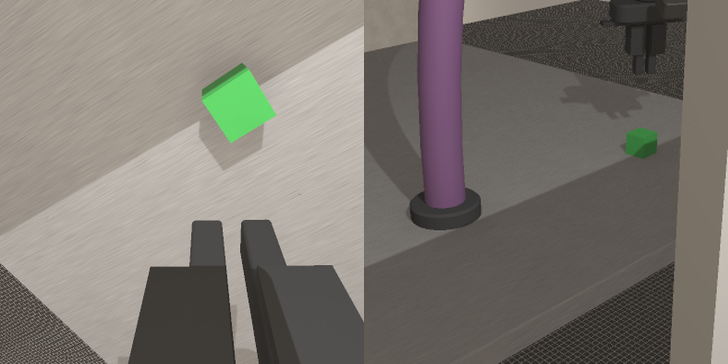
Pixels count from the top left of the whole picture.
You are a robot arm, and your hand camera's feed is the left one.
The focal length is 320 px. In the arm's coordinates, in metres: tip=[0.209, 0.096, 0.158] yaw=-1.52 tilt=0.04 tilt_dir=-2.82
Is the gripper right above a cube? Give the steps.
Cube: at (236, 102)
Where the gripper would land: (216, 138)
Error right in the image ≈ 0.010 m
Error up in the image ≈ 0.035 m
Image right, in the arm's axes = (cos(yaw), sin(yaw)) = (cos(-1.52), sin(-1.52)) = (0.051, -0.999)
Image up, in the arm's axes = (-sin(yaw), cos(yaw)) = (0.999, 0.051)
Move = error right × image right + error up × image up = 0.010 × (0.051, -0.999) + 0.035 × (0.999, 0.051) = (0.035, -0.008) m
New position = tip + move = (0.209, 0.096) + (0.035, -0.008) = (0.244, 0.088) m
Length of the move = √(0.035² + (-0.008)²) = 0.036 m
Lined up (within 0.02 m)? 0.036 ≥ 0.02, so no
